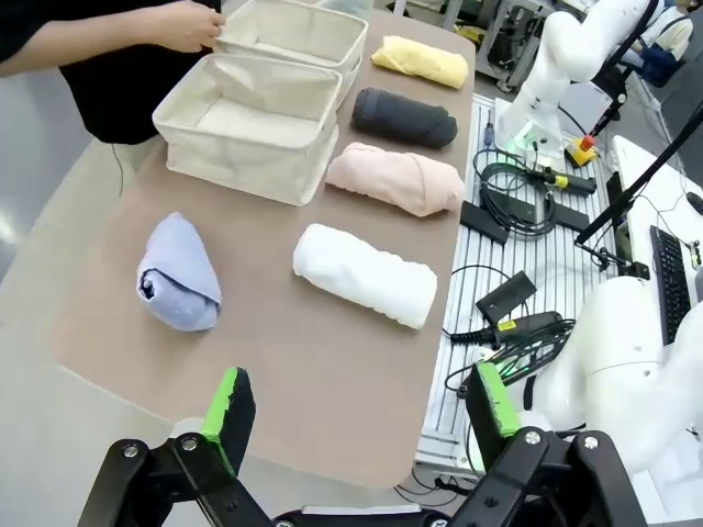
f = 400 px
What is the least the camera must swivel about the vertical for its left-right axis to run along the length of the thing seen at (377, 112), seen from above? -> 9°
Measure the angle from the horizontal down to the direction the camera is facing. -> 62°
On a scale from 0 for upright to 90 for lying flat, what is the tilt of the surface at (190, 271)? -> 25°
